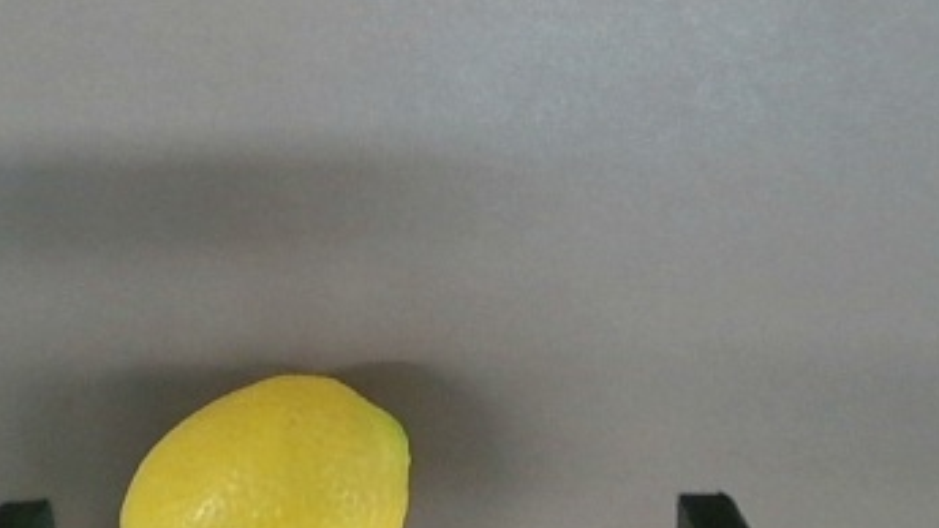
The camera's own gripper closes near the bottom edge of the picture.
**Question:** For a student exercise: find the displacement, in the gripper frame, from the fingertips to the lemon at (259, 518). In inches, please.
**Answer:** left by 1.3; down by 2.0; forward by 3.8

